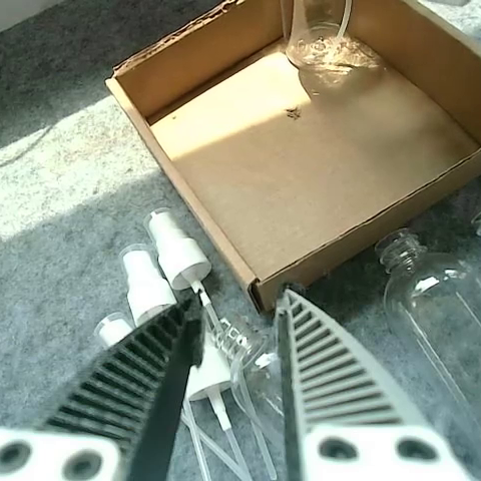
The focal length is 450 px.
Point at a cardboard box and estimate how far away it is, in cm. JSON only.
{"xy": [195, 60], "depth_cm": 27.8}
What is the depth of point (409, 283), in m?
0.212
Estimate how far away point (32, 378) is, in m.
0.234
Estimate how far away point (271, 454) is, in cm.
19.6
